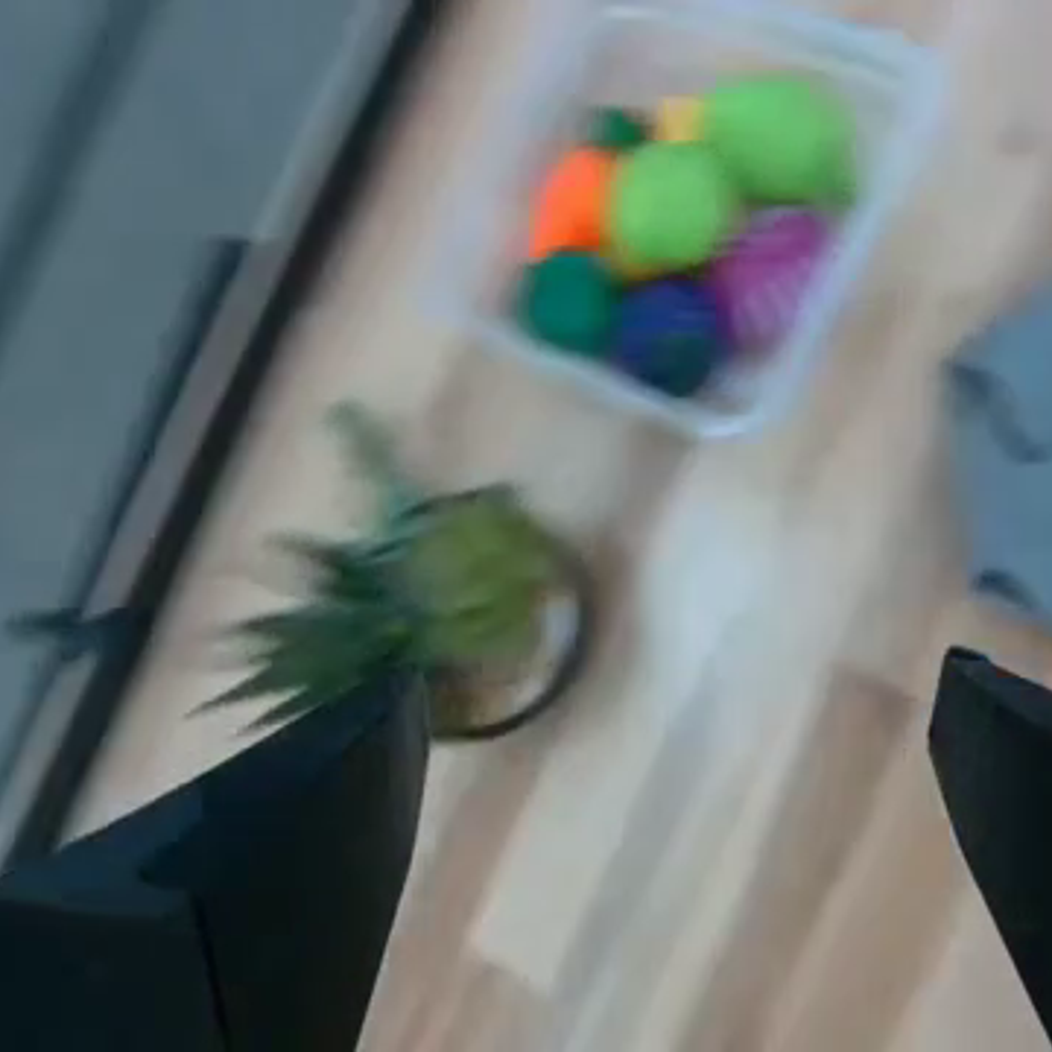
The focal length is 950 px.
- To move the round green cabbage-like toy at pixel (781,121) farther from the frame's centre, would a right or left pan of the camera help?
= left
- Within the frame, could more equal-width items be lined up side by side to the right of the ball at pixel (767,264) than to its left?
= no
